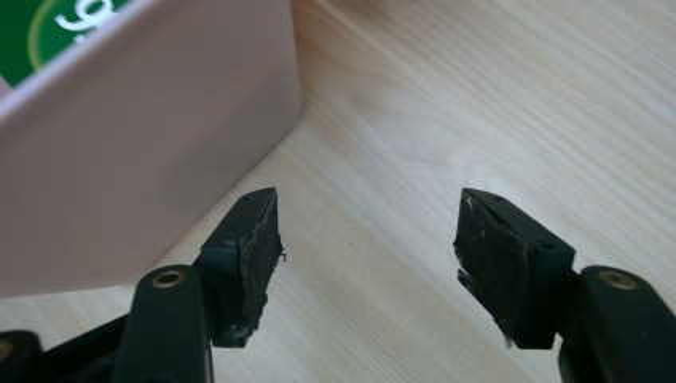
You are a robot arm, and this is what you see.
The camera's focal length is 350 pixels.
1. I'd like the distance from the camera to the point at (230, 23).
9.9cm
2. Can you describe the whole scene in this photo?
A pale pink container stands on a light wood-grain surface at the upper left, with something green bearing white markings partly visible inside it. Two black gripper fingers with worn, ragged pads reach in from the bottom of the view.
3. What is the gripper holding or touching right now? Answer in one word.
Nothing
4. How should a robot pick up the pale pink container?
Grip one of its side walls by the rim and lift it slowly, keeping it level so anything inside stays put.
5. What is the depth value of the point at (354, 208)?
19.2cm
